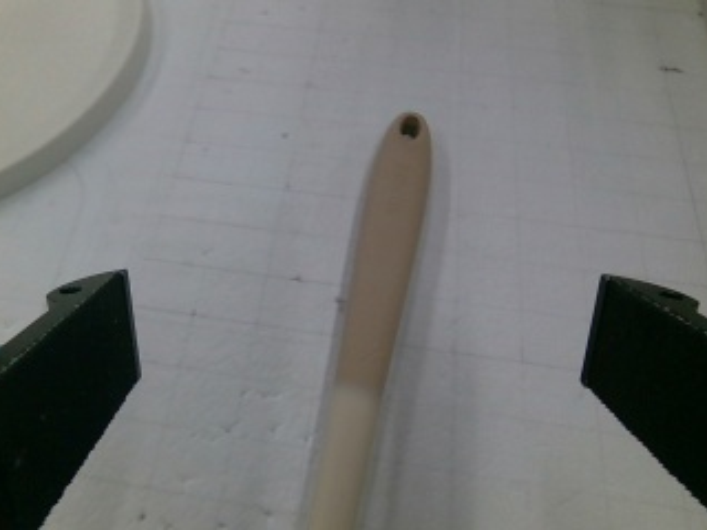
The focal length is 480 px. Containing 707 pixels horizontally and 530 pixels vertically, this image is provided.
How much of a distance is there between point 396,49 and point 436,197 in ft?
0.28

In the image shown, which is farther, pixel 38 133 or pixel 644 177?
pixel 644 177

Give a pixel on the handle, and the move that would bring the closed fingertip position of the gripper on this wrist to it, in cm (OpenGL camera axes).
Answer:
[385, 255], offset (1.1, 1.1, -5.7)

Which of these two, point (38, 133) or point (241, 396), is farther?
point (38, 133)

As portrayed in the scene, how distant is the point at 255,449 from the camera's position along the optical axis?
0.15 meters

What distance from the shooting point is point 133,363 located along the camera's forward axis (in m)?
0.09

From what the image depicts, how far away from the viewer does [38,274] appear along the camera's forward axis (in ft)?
0.57

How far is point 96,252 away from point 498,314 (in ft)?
0.51

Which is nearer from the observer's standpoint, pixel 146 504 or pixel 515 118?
pixel 146 504

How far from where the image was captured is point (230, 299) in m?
0.18

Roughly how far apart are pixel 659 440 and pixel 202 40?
240mm

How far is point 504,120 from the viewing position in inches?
8.68

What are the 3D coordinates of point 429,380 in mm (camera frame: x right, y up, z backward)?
(26, -40, -168)

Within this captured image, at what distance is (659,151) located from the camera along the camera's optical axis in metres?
0.22

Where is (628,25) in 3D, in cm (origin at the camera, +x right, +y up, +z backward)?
(13.8, 12.1, -25.2)

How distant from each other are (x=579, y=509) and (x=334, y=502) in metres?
0.08

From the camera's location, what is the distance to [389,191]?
0.596ft

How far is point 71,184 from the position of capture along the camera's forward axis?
0.632ft
